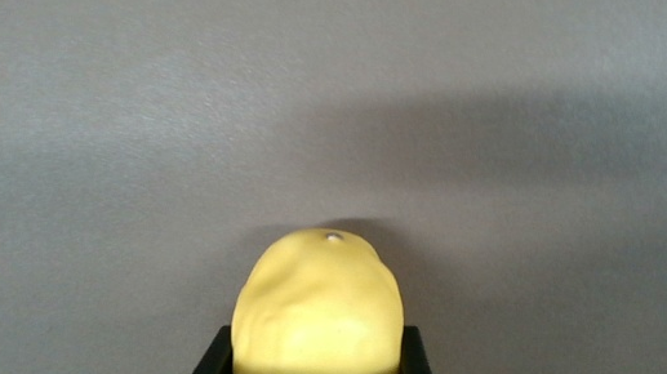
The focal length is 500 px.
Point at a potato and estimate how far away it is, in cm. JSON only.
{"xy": [318, 305], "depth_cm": 13.5}
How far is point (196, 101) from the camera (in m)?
0.17
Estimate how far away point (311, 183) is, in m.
0.17
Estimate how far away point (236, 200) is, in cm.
17.4
